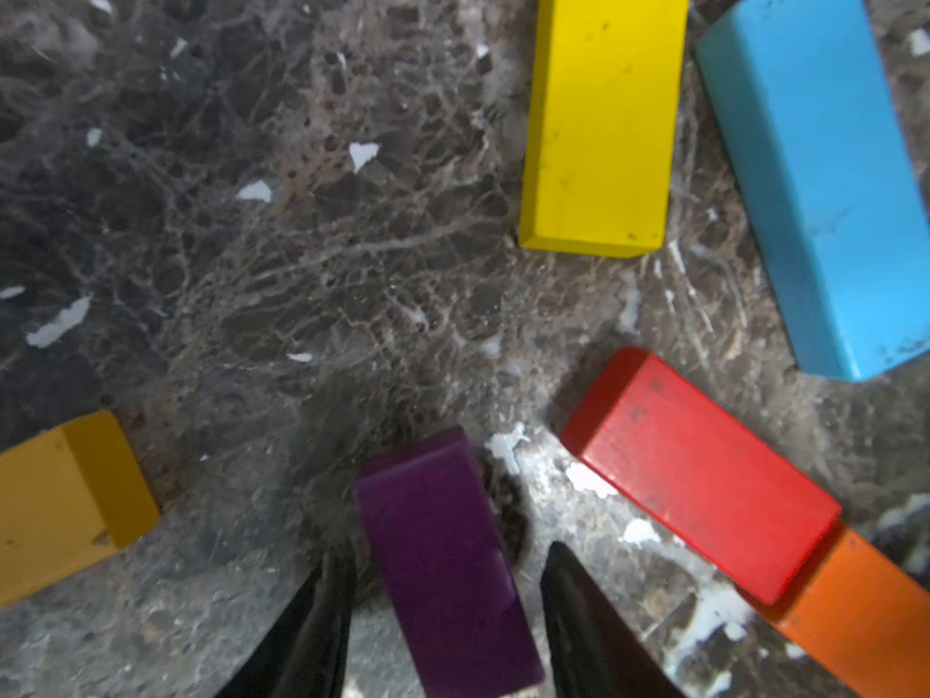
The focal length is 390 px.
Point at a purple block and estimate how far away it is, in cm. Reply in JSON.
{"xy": [437, 544], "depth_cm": 9.1}
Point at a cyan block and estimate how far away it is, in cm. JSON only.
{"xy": [823, 181], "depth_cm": 8.9}
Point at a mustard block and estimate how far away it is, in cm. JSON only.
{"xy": [14, 525], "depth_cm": 8.6}
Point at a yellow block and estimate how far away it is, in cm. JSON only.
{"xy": [600, 121], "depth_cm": 8.7}
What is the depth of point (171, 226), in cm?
9.8
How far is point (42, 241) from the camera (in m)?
0.097
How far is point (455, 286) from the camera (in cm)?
10.2
